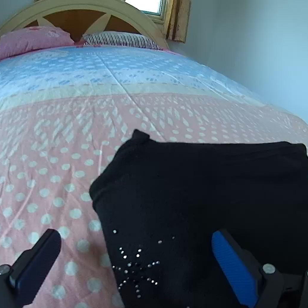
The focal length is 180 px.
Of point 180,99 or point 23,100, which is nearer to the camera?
point 23,100

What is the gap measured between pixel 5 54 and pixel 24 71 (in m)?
0.745

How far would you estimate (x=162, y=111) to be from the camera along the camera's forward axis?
309 mm

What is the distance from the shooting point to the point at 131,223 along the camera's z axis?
0.338 ft

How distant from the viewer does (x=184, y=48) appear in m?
1.851

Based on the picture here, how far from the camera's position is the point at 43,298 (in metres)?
0.070

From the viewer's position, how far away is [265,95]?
146.1 cm

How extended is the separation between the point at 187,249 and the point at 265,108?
0.611m

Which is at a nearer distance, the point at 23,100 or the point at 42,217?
the point at 42,217

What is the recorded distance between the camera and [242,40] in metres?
1.526

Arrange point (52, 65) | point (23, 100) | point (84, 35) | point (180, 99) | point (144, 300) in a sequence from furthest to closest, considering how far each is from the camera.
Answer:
1. point (84, 35)
2. point (52, 65)
3. point (180, 99)
4. point (23, 100)
5. point (144, 300)

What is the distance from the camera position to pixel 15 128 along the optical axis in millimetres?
206

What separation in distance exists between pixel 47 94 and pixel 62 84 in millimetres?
62

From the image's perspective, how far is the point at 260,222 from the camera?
0.395ft

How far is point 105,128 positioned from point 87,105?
3.26 inches

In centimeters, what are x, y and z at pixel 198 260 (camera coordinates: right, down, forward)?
(2.9, 6.3, 9.4)

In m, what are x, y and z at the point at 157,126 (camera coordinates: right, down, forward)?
(0.006, -0.040, 0.260)

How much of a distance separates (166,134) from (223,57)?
2.131 m

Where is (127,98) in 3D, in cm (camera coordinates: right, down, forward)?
(-4.8, -10.3, 32.7)

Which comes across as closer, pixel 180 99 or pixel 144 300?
pixel 144 300

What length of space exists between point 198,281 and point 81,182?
12.9 cm

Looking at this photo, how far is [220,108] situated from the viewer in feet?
1.244

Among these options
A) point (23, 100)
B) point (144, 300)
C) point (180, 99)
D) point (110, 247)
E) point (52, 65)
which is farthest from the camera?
point (52, 65)
